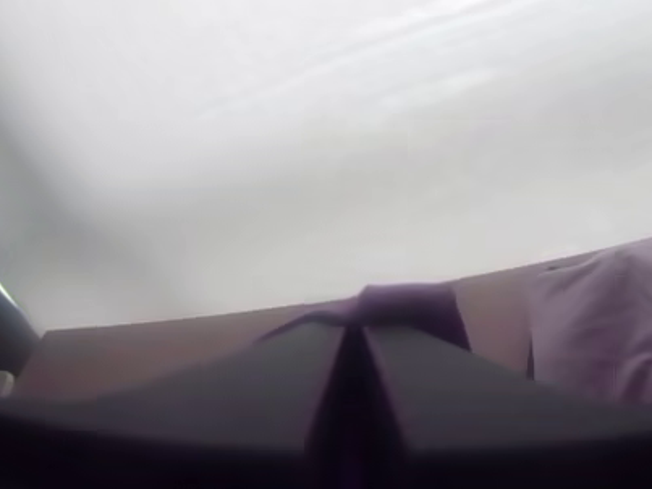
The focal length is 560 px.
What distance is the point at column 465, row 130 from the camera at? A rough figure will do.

approximately 0.59 m

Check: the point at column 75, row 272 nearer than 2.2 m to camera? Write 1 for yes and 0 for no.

1

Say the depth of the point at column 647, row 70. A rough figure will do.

approximately 0.48 m

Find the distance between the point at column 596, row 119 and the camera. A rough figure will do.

approximately 0.54 m

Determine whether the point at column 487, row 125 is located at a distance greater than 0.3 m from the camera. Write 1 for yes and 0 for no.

1

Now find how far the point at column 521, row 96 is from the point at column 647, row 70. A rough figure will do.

approximately 0.14 m

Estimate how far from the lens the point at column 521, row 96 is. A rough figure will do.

approximately 0.55 m

